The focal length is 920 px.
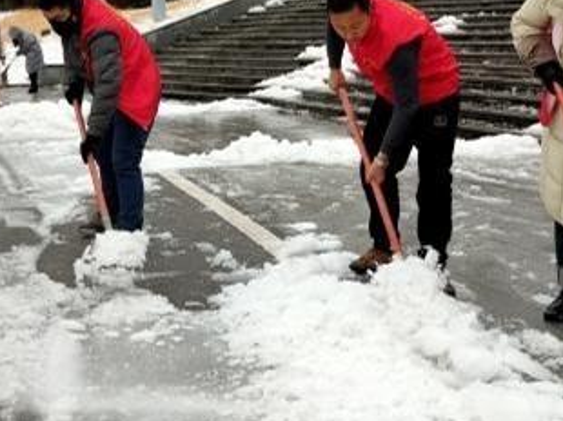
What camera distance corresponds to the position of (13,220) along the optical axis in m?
6.49

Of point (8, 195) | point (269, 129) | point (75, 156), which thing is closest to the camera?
point (8, 195)

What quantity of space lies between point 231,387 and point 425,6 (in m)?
15.6

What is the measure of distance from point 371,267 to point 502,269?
799 mm

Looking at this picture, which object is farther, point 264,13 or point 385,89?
point 264,13

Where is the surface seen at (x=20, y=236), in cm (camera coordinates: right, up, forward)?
(-169, -17, 599)

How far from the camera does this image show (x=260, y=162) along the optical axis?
8.89 metres

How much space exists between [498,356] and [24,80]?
1995cm

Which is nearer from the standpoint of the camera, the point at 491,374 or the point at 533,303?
the point at 491,374

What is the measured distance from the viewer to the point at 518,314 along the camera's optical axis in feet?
14.0

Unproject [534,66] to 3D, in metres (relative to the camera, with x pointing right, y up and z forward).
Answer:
(1.08, 0.62, 3.89)

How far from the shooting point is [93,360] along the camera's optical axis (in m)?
3.76

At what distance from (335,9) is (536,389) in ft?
6.50

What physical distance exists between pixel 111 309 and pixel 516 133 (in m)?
6.64

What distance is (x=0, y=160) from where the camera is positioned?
9343mm

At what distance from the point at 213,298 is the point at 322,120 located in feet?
26.7

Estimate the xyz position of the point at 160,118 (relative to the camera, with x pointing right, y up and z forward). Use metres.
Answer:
(-1.70, 1.30, 12.97)

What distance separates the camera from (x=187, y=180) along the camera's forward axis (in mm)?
7924

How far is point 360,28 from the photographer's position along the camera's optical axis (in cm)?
431

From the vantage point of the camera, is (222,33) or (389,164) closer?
(389,164)

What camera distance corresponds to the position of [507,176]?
8018mm

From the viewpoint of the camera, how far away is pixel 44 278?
4966 mm

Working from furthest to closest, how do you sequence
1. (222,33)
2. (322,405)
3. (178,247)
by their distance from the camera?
(222,33)
(178,247)
(322,405)
